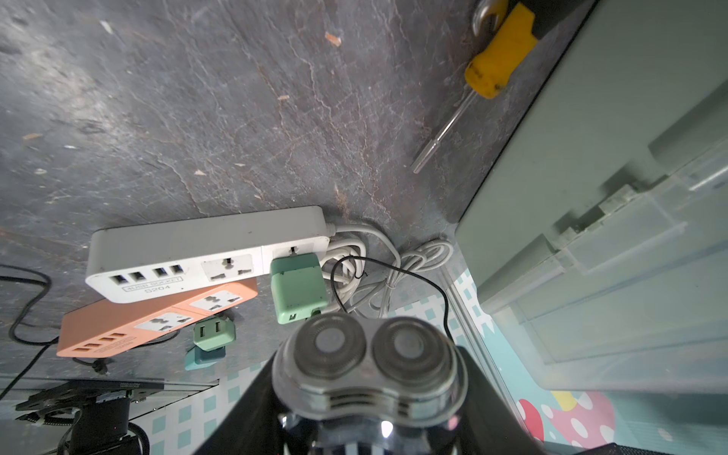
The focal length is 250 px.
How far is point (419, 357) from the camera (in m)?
0.06
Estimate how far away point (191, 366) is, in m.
0.39
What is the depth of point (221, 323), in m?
0.34
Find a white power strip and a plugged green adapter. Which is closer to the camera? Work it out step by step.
White power strip: at (148, 261), depth ≈ 16.6 cm
Plugged green adapter: at (297, 278), depth ≈ 21.2 cm
Compare the depths: 16.6 < 21.2
Closer to the camera: white power strip
